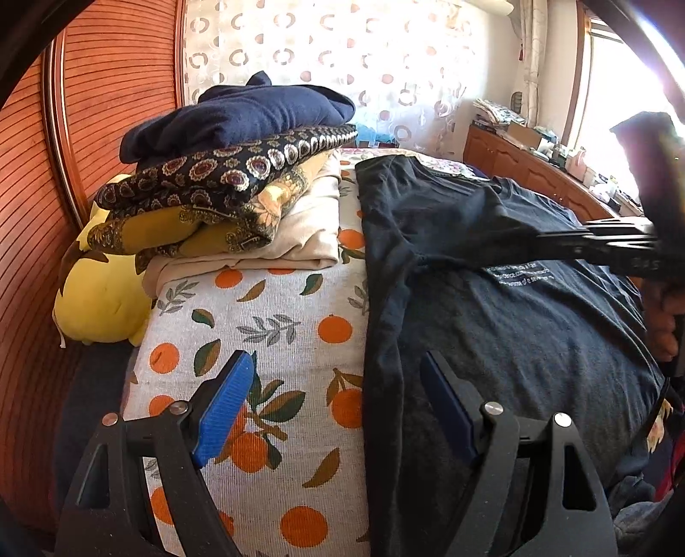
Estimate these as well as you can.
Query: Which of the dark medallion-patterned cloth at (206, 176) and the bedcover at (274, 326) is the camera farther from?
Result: bedcover
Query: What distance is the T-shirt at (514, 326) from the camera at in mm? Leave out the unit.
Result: 166
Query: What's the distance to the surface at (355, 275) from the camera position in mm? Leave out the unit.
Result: 194
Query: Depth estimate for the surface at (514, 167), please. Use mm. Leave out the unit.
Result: 1417
